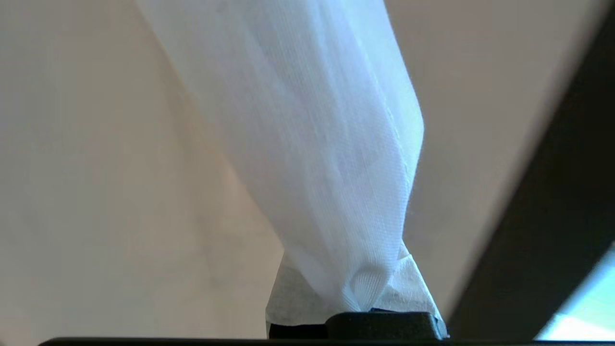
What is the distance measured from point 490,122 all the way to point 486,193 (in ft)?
0.21

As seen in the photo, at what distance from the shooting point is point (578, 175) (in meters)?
0.24

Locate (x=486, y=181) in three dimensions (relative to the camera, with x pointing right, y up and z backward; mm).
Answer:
(145, -1, -253)

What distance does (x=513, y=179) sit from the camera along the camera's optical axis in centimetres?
25.0

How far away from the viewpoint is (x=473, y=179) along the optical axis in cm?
25.3

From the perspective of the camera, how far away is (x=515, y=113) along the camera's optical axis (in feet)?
0.73

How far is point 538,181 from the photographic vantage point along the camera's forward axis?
247 millimetres

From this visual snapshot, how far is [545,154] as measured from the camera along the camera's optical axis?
0.772 ft

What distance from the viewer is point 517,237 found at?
279 millimetres

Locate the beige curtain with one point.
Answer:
[96, 168]

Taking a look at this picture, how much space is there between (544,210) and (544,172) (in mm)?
38

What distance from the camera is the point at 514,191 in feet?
0.84

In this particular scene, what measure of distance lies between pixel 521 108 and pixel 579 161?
0.222 ft

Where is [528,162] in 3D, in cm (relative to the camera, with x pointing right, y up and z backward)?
(17.1, 1.4, -24.1)
